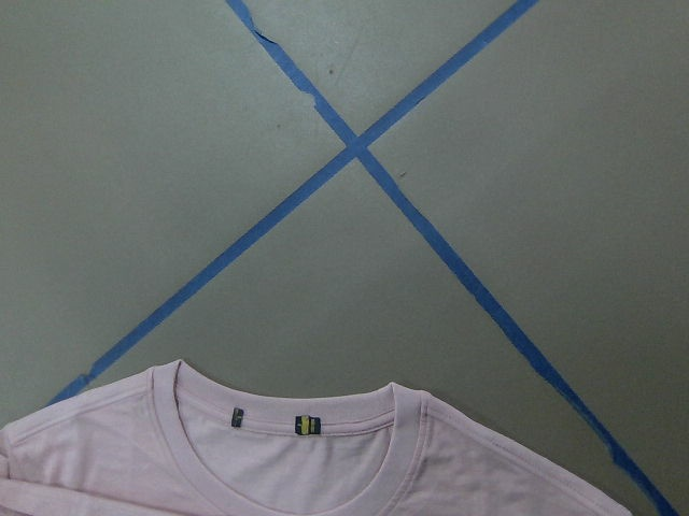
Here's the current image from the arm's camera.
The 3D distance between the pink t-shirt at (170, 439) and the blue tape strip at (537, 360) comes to 254 millimetres.
